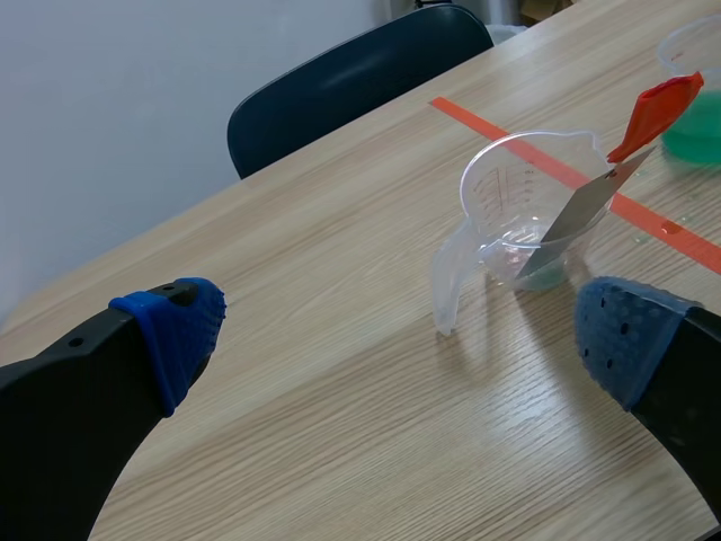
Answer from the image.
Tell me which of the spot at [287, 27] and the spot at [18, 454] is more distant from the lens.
The spot at [287, 27].

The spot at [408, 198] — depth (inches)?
18.5 inches.

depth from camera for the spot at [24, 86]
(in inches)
25.5 inches.

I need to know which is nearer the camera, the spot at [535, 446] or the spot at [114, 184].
The spot at [535, 446].

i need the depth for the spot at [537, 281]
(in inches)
12.9 inches.

